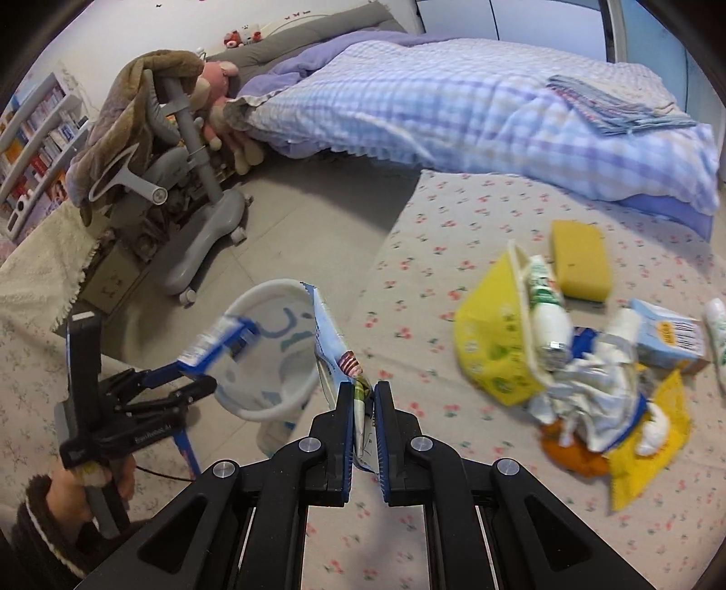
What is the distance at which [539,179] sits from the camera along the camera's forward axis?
1.013 ft

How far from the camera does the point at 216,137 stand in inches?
42.95

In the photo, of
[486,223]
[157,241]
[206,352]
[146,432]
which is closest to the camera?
[146,432]

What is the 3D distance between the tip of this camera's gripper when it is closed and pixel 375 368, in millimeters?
127

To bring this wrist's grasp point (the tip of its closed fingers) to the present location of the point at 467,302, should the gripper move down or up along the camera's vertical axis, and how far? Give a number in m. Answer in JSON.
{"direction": "up", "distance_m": 0.051}

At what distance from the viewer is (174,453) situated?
20.97 inches

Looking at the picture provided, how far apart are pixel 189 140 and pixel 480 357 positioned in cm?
127.5

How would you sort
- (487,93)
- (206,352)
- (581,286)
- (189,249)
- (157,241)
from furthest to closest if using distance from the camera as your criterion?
(157,241) > (189,249) > (487,93) > (206,352) > (581,286)

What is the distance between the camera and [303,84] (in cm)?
75.1

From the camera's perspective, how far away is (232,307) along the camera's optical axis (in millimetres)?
362

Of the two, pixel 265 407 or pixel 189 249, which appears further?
pixel 189 249

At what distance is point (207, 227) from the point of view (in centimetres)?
98.4

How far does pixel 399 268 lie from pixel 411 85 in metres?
0.442

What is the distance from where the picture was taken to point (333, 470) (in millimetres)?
69

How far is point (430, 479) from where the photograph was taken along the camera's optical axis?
64mm

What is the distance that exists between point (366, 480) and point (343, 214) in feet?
2.811

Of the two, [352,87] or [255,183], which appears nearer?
[352,87]

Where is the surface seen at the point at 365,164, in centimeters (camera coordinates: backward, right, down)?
(-104.1, 0.2, -64.7)

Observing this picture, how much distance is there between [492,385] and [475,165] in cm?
39.0

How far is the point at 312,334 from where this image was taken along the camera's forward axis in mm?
478

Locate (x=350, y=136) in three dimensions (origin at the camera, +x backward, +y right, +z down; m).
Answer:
(-0.611, -0.037, -0.471)

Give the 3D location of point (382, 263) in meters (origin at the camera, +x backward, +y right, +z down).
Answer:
(-0.325, 0.020, -0.067)

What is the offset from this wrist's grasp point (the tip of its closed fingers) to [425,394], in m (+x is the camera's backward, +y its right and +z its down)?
(-0.096, 0.049, 0.025)

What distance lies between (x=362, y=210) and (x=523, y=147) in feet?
2.082

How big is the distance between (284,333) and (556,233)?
1.362ft

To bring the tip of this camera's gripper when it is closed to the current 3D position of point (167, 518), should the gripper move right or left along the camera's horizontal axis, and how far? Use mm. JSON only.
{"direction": "left", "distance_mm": 46}

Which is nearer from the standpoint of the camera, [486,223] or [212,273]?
[486,223]
